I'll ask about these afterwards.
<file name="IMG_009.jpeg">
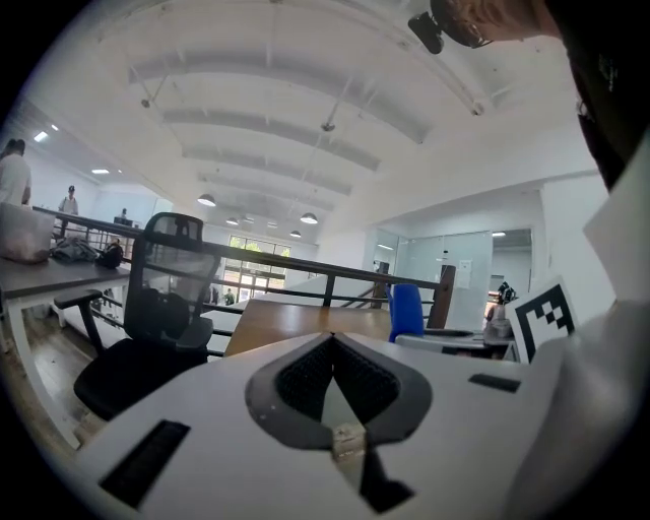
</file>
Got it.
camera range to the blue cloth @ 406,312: 0.6 ft
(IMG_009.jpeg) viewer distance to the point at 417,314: 0.6 ft
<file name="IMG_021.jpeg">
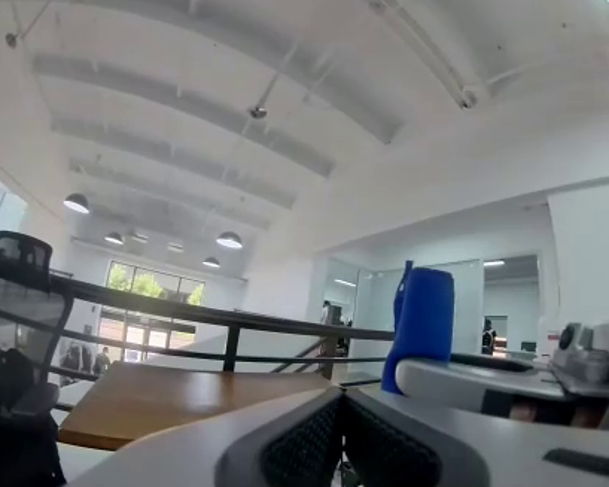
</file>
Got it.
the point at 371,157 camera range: 10.5 ft
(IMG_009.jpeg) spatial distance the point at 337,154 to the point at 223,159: 10.3 ft
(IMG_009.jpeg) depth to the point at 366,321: 2.7 ft
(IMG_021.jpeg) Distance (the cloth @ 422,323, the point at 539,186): 6.6 ft
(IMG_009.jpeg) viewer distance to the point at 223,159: 10.9 ft
